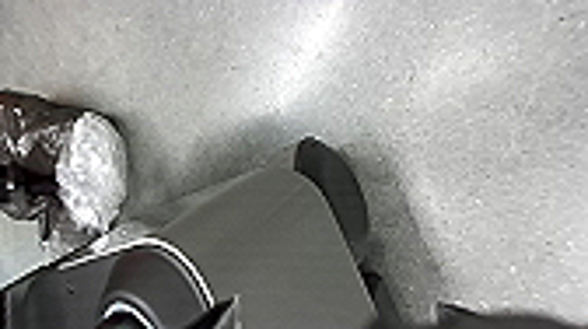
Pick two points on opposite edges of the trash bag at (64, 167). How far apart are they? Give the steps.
Physical size ≈ 24.4 cm
Edge pixels: (64, 106), (64, 243)
Apparent size = 243 - 106 = 137 px
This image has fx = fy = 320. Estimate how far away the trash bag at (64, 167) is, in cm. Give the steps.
Depth = focal length × physical size / apparent size = 320 × 24.4 / 137 = 57.0 cm
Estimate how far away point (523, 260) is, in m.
0.319
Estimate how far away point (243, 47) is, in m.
0.440
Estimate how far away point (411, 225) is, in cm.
36.6
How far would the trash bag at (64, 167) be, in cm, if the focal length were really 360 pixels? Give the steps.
Depth = focal length × physical size / apparent size = 360 × 24.4 / 137 = 64.1 cm
